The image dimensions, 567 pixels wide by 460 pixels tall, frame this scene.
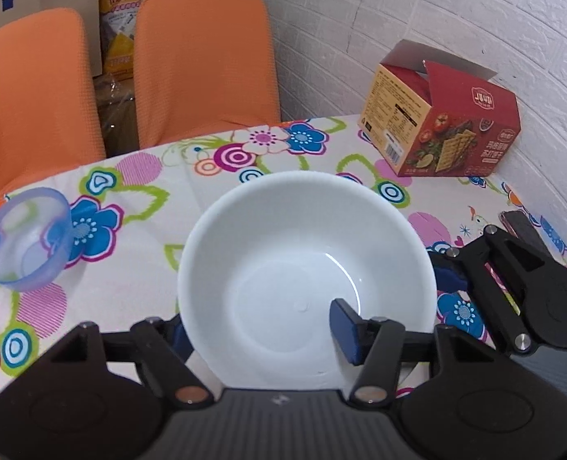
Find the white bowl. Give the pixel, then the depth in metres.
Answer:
(306, 271), 0.156 metres

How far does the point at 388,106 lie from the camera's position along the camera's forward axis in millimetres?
364

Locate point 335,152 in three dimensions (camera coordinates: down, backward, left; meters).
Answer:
(-0.101, -0.384, -0.067)

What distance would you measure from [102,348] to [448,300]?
0.293 m

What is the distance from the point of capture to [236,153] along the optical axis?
346 mm

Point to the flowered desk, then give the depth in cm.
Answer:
(143, 205), 27.5 cm

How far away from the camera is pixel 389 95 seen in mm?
357

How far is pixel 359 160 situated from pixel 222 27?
0.538 m

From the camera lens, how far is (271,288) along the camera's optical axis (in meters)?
0.149

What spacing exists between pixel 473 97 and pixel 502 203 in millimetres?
185

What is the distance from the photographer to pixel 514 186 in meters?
0.421

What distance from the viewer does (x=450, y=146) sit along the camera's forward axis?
352 millimetres

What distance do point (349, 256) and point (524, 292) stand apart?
0.301 feet

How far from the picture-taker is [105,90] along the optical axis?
2.473 ft

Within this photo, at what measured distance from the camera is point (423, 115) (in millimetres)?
307

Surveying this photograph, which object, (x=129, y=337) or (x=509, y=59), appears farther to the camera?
(x=509, y=59)

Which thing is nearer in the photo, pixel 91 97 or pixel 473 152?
pixel 473 152

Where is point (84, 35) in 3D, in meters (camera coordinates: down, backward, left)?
(-0.422, -0.450, 0.431)

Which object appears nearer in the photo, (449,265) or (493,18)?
(449,265)
